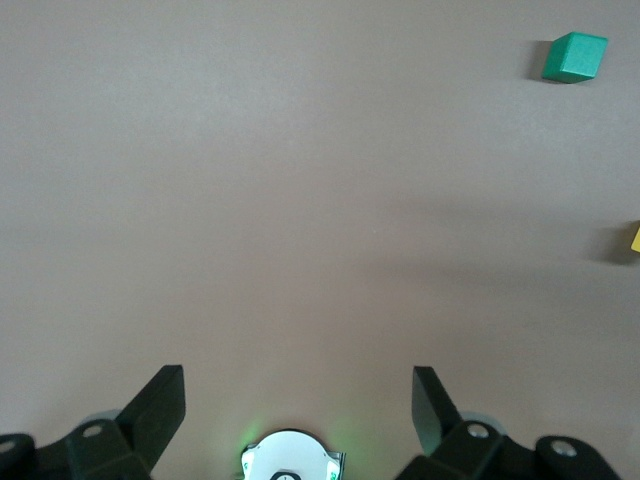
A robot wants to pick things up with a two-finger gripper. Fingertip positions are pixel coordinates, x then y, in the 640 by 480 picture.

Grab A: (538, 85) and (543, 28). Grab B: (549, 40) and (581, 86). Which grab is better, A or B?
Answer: B

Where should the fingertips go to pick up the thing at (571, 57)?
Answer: [[559, 88], [579, 30]]

